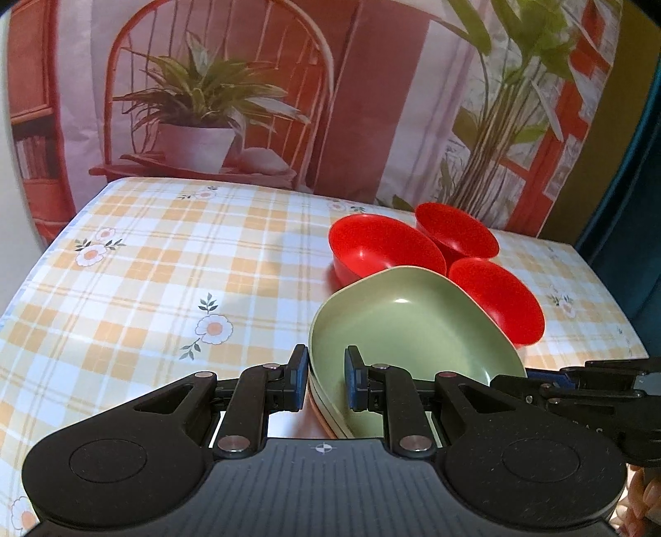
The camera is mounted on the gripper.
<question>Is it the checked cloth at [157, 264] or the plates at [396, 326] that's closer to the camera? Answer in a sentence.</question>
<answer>Of the checked cloth at [157, 264] and the plates at [396, 326], nearest the camera position is the plates.</answer>
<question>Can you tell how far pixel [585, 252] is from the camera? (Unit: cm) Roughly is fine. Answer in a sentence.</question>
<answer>Looking through the camera, pixel [585, 252] is about 64 cm away.</answer>
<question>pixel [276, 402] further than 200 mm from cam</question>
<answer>No.</answer>
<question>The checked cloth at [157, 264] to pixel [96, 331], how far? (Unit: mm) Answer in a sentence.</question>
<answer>The Euclidean distance from the checked cloth at [157, 264] to pixel [96, 331] measures 98 mm.</answer>
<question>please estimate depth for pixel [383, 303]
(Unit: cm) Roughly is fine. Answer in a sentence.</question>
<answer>The estimated depth of pixel [383, 303] from the camera is 22 cm.</answer>
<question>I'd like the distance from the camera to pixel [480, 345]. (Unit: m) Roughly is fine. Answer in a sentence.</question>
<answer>The distance between the lens and pixel [480, 345] is 0.21 m.</answer>
